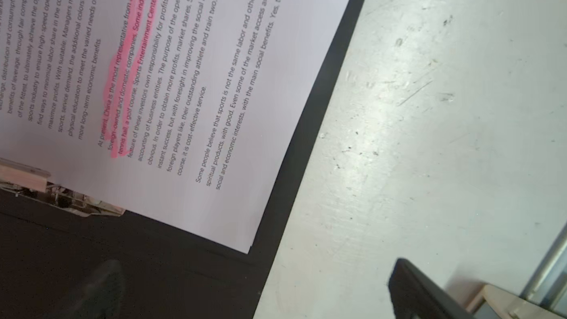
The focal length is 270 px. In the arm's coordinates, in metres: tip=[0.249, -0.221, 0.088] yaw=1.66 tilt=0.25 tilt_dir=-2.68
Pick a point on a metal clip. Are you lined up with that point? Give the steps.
Metal clip: at (8, 176)
Going straight down, the gripper lands at: (260, 181)
Gap right in the image ~ -0.164 m
Gap up in the image ~ 0.000 m
Image right, in the arm's axes = (cos(yaw), sin(yaw)) = (cos(1.66), sin(1.66)) = (-0.089, 0.996)
Image up, in the arm's axes = (-sin(yaw), cos(yaw)) = (-0.996, -0.089)
Move = gap right * image right + gap up * image up = -0.164 * (-0.089, 0.996) + 0.000 * (-0.996, -0.089) = (0.015, -0.163) m
Target = tip + move = (0.249, -0.221) + (0.015, -0.163) = (0.264, -0.384) m
Length of the move = sqrt(0.015**2 + (-0.163)**2) = 0.164 m
Lined up (within 0.02 m)? 0.164 >= 0.02, so no
